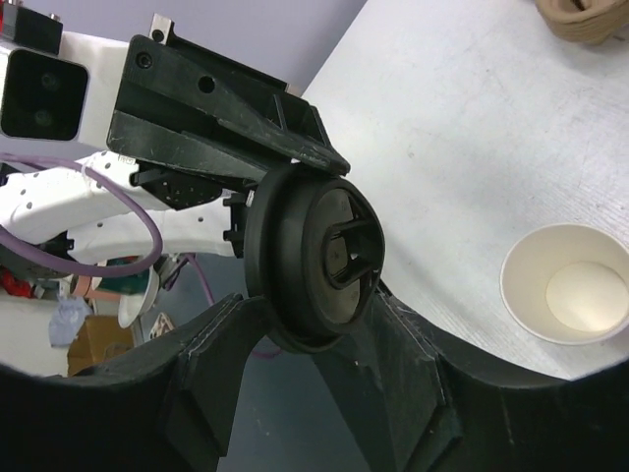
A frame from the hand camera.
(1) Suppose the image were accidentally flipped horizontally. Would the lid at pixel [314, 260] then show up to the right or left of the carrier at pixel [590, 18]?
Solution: Right
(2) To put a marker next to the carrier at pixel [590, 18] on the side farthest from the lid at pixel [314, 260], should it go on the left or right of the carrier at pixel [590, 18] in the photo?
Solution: Right
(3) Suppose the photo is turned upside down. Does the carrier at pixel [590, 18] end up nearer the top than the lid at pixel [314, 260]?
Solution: No
